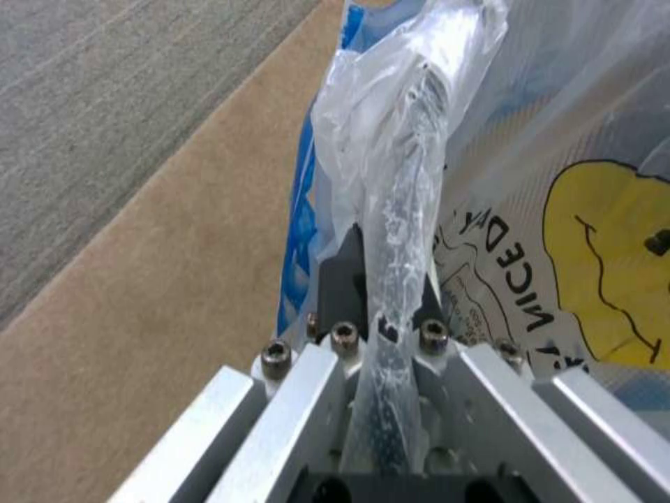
the plastic bag at pixel [391, 210] z distance from camera = 10.8 cm
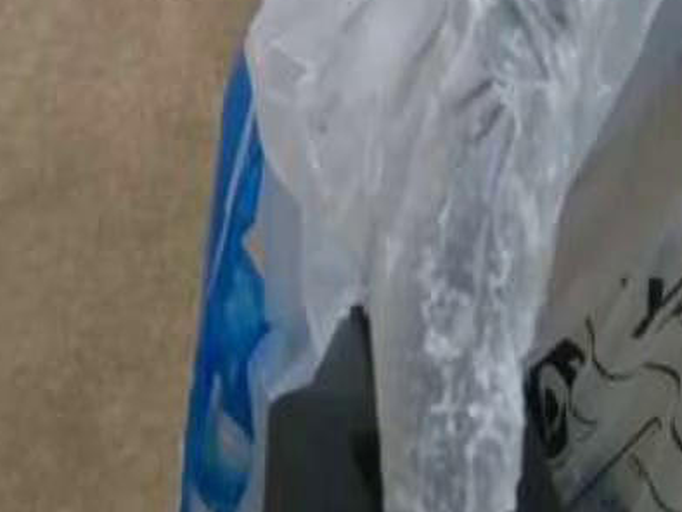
pixel [82, 14] z distance from camera = 51.4 cm
